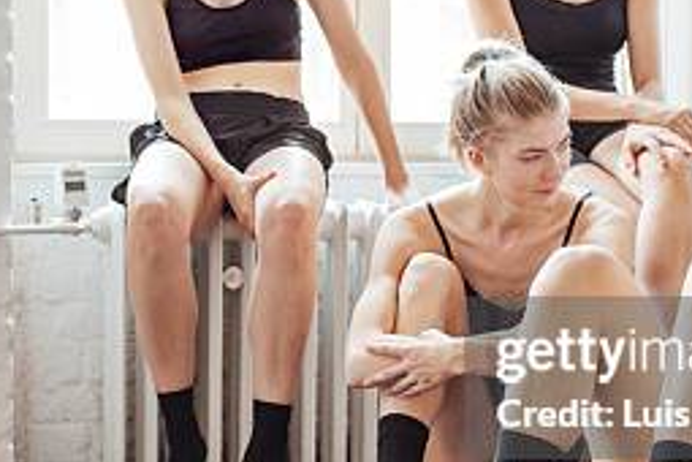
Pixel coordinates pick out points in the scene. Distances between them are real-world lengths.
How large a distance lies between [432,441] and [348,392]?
2.36 feet

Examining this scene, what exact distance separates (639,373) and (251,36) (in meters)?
1.61

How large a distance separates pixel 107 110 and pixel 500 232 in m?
1.34

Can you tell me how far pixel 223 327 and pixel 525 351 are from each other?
1.55 metres

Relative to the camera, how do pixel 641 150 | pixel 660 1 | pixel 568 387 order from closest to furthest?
pixel 568 387 < pixel 641 150 < pixel 660 1

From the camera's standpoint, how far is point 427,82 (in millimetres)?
5244

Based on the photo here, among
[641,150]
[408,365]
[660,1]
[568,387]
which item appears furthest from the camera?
[660,1]

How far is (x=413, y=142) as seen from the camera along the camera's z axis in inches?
205

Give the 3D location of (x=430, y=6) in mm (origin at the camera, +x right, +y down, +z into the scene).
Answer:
(195, -520, 5237)

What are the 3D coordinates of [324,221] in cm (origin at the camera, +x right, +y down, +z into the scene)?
(-5, -2, 469)

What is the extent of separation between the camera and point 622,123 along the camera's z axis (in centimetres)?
467

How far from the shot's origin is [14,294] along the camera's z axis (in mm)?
4748

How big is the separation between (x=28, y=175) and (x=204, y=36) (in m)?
0.58

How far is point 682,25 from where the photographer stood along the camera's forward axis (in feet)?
17.6

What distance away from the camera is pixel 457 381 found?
3920mm

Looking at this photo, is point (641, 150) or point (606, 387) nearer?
point (606, 387)

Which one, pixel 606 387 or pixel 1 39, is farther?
pixel 1 39

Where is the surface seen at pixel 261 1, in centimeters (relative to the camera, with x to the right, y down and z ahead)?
(-17, -47, 459)

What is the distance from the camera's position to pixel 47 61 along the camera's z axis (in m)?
4.97

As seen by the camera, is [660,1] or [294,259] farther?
[660,1]

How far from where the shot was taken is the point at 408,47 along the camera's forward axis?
5227 millimetres

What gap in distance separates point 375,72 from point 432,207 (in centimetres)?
73

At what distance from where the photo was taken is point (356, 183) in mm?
5086
